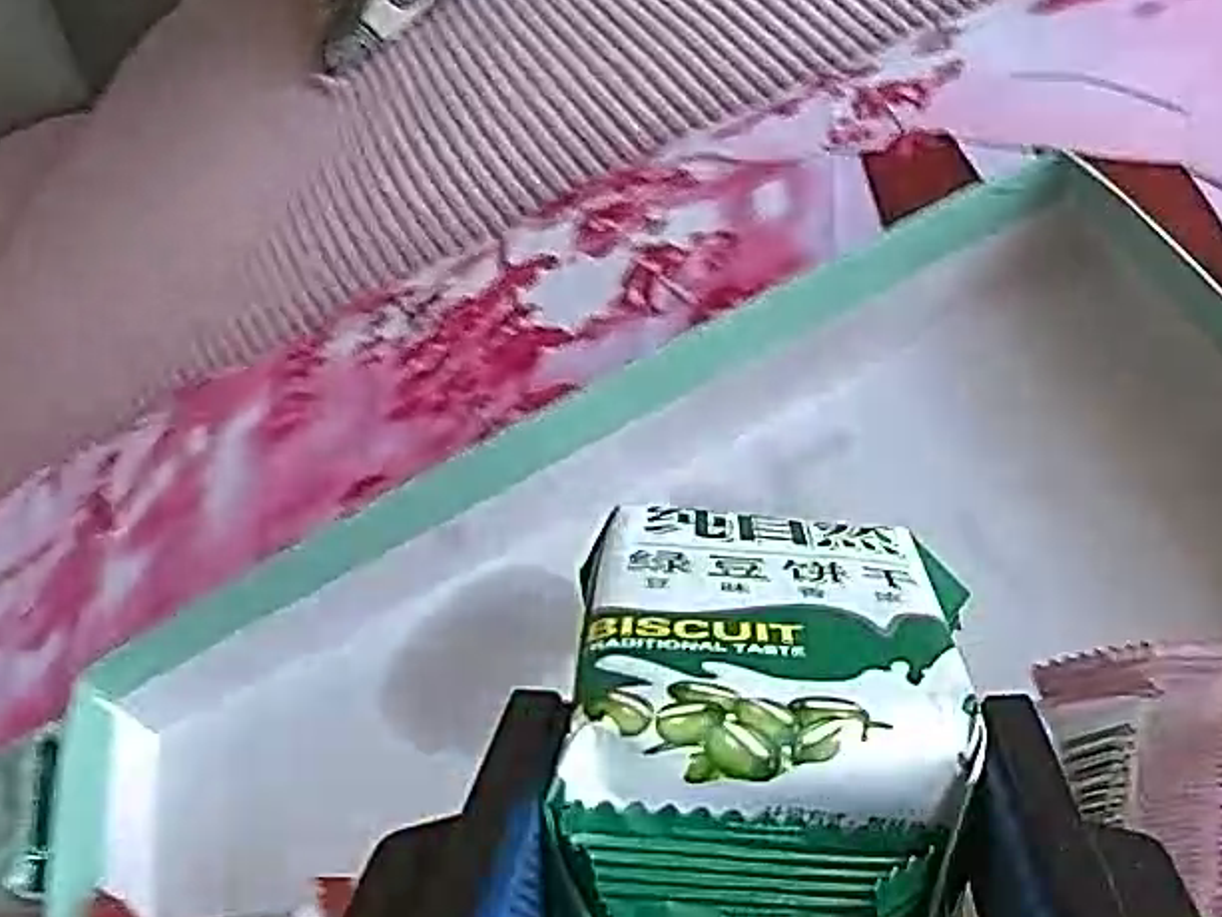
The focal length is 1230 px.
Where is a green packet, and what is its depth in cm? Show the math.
Pixel: (772, 744)
Endpoints: (567, 739), (975, 772)
Size in pixels = sqrt((975 - 567)**2 + (772 - 739)**2) = 409 px
Actual size ~ 3.5 cm
Distance from the camera = focal length * actual size / size in pixels = 1230 * 3.5 / 409 = 10.5 cm
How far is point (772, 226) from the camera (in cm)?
33.7
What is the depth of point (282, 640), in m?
0.29
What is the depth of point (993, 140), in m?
0.33
